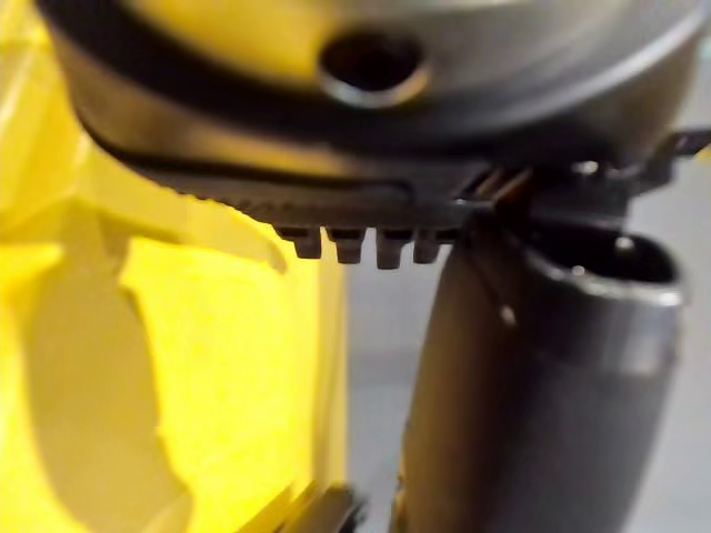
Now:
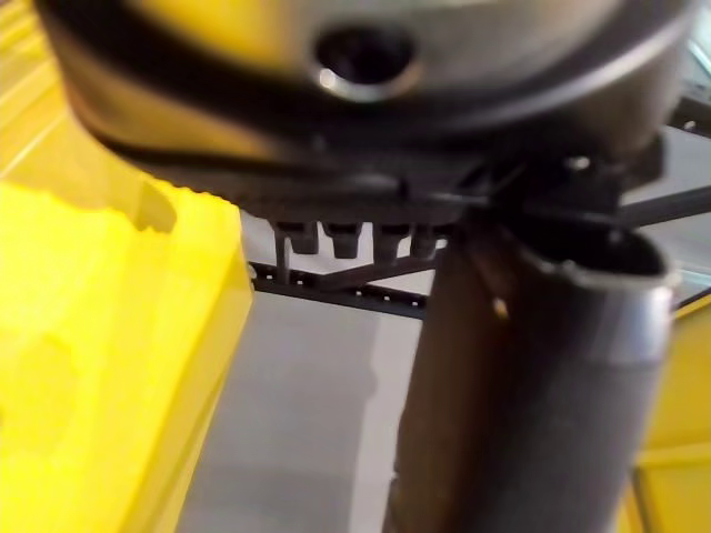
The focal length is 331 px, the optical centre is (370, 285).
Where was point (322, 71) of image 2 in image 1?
moved
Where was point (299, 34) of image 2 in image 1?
moved
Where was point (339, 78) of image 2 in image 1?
moved
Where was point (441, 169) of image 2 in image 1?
on the gripper
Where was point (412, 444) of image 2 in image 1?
on the gripper
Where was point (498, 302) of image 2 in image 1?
on the gripper
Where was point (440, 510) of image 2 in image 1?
on the gripper
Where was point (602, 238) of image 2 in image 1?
on the gripper
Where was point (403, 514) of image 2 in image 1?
on the gripper
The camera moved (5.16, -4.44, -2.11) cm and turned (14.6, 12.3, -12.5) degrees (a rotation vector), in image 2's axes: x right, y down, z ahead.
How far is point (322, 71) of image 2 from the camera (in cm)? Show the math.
Match in image 1: it moved, so can't triangulate
Depth by eye ≈ 4.5 cm
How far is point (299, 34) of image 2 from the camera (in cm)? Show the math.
Match in image 1: it moved, so can't triangulate
Depth by eye ≈ 4.3 cm
